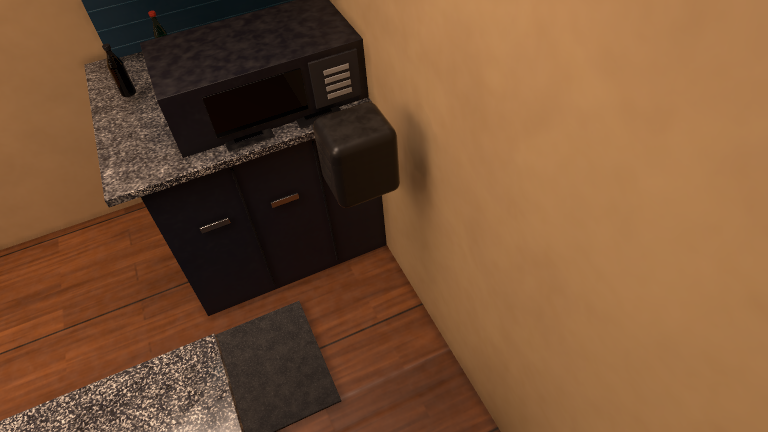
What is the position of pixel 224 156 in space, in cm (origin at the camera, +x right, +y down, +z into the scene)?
(-58.5, -21.8, 201.1)

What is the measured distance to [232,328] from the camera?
253.8 centimetres

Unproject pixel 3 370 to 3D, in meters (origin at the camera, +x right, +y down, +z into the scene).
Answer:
(-1.728, 0.702, 2.491)

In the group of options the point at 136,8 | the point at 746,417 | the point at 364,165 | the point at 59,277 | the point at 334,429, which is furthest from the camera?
the point at 59,277

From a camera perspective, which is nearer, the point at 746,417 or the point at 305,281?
the point at 746,417

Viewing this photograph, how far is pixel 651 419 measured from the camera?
114.6cm

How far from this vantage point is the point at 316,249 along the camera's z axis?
261.9 cm

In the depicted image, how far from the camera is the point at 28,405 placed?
7.769ft

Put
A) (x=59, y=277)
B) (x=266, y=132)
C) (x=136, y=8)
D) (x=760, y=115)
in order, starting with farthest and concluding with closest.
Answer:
(x=59, y=277), (x=136, y=8), (x=266, y=132), (x=760, y=115)

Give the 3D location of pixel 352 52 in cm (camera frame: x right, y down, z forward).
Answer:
(-11.6, -60.1, 201.5)

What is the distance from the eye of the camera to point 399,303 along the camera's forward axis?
8.500 feet

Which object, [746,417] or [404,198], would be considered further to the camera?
[404,198]

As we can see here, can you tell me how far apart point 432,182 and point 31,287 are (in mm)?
2230

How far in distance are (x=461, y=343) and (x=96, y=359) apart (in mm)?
1652

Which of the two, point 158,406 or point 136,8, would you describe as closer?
point 158,406

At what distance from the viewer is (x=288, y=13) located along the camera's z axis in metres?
2.168

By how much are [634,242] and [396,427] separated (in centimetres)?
150.3

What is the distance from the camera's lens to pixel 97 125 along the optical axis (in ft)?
7.187

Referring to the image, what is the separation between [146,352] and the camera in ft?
8.216

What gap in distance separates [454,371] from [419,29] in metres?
1.454

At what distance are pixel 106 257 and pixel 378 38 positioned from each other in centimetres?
197.1

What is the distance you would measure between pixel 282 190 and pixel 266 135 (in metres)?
0.291

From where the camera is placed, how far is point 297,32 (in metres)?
2.064
